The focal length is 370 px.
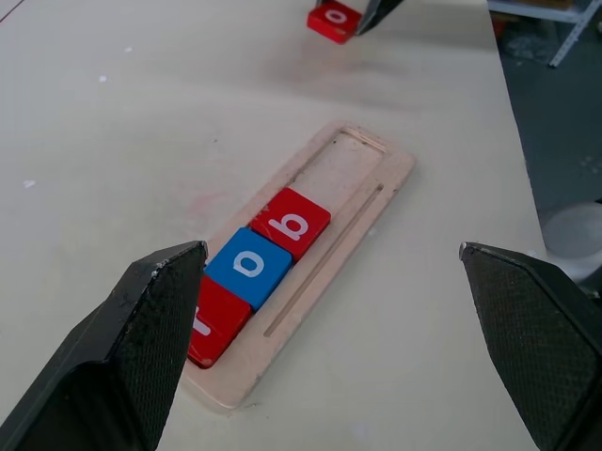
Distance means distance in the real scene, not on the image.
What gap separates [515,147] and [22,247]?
0.284m

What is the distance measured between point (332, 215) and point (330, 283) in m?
0.038

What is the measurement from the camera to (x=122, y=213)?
0.189 metres

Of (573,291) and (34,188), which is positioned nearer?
(573,291)

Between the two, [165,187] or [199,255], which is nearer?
[199,255]

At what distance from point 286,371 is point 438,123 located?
183 millimetres

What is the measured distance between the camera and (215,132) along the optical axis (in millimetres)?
223

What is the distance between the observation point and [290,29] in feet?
0.931

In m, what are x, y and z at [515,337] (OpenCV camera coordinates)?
(0.044, 0.023, 0.075)

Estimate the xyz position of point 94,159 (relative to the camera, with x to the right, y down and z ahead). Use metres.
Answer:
(-0.114, -0.037, 0.205)

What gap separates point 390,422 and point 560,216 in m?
0.307

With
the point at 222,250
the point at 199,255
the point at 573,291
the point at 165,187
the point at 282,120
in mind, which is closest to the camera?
the point at 573,291

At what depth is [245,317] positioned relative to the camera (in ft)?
0.524

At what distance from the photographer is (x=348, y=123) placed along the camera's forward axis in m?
0.232

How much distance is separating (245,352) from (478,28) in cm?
31.9

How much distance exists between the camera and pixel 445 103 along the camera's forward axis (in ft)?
0.833

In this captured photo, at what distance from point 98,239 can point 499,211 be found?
8.34 inches

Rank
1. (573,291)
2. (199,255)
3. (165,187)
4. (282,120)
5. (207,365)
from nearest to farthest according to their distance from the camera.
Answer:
1. (573,291)
2. (199,255)
3. (207,365)
4. (165,187)
5. (282,120)

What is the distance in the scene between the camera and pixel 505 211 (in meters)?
0.208

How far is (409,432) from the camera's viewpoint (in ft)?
0.479

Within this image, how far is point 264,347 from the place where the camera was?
0.157m

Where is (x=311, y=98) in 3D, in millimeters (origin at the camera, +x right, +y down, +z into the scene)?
(8, -84, 246)

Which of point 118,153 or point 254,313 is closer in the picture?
point 254,313
